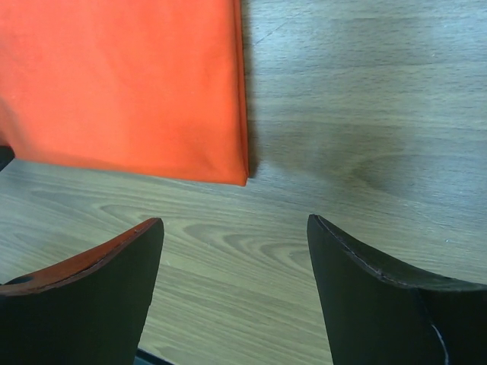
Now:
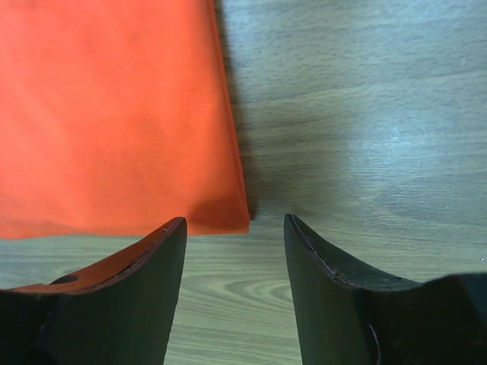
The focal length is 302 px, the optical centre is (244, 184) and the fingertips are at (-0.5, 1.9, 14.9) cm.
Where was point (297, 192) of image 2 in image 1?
[289, 156]
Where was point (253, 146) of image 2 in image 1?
[258, 112]
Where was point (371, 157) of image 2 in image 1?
[354, 132]
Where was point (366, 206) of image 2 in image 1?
[346, 176]
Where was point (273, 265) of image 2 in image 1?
[265, 222]
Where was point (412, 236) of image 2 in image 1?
[384, 209]
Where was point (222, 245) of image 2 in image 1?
[225, 198]
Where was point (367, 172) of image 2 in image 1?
[349, 145]
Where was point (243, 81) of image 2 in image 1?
[256, 57]
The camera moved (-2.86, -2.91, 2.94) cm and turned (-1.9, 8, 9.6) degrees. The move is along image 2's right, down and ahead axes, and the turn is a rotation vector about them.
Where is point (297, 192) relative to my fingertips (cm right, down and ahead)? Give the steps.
Same point in image 1: (289, 156)
Lens distortion: small
With the camera's turn undone = (289, 156) rotated by (1.9, -8, -9.6) degrees = (241, 143)
Shift in x = 241 - 297 = -56 px
Pixels from centre = 241 - 244 = -3 px
Depth = (focal length · move right - pixels from centre · move ahead) / shift = (302 · (-2.86) - (-3) · 2.94) / (-56) = (-863.72 - (-8.82)) / (-56) = -854.9 / (-56) = 15.3 cm
Right of the camera = (x - centre x) · depth / focal length = (297 - 244) · 15.3 / 302 = 2.7 cm
Down from the camera = (y - centre y) · depth / focal length = (192 - 184) · 15.3 / 302 = 0.4 cm
Offset = (right, down, depth) - fingertips = (2.7, 0.4, 15.3) - (-0.5, 1.9, 14.9) = (3.2, -1.5, 0.4) cm
Between the fingers? maybe
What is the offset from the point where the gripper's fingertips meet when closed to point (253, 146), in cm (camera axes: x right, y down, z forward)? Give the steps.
Same point in image 1: (258, 112)
Lens distortion: small
With the camera's turn undone = (258, 112) rotated by (1.9, -8, -9.6) degrees = (203, 103)
Shift in x = 203 - 253 = -50 px
Pixels from centre = 203 - 244 = -41 px
Depth = (focal length · move right - pixels from centre · move ahead) / shift = (302 · (-2.86) - (-41) · 2.94) / (-50) = (-863.72 - (-120.54)) / (-50) = -743.18 / (-50) = 14.9 cm
Right of the camera = (x - centre x) · depth / focal length = (253 - 244) · 14.9 / 302 = 0.4 cm
Down from the camera = (y - centre y) · depth / focal length = (146 - 184) · 14.9 / 302 = -1.9 cm
Offset = (right, down, depth) - fingertips = (0.4, -1.9, 14.9) - (-0.5, 1.9, 14.9) = (0.9, -3.8, 0.0) cm
Between the fingers? no
